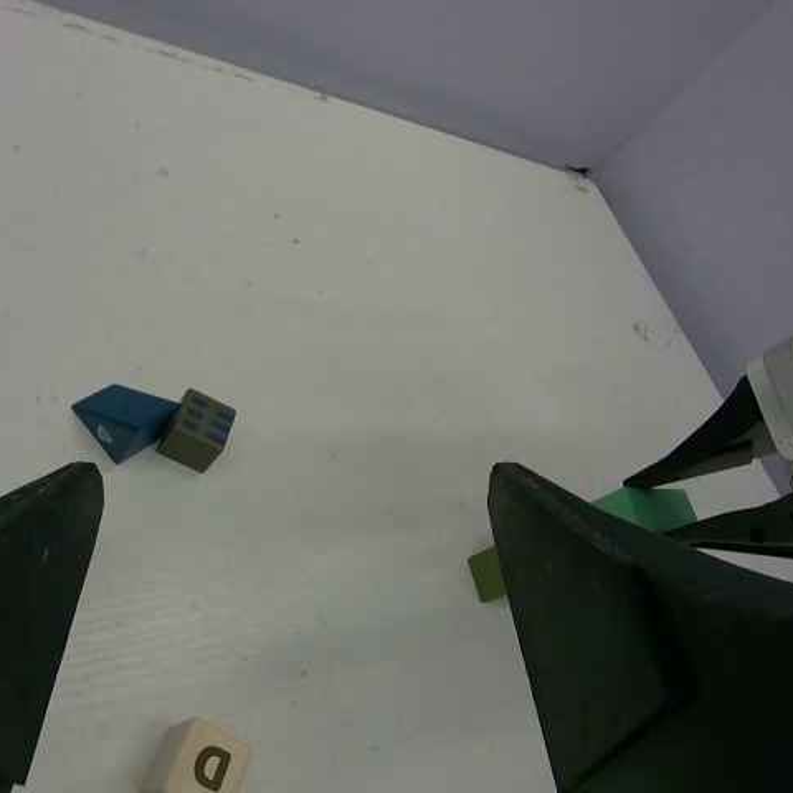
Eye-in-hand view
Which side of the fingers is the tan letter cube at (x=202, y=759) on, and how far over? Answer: left: 0.041m
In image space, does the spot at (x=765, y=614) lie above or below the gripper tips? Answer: below
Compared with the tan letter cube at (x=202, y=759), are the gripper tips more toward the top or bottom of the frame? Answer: top
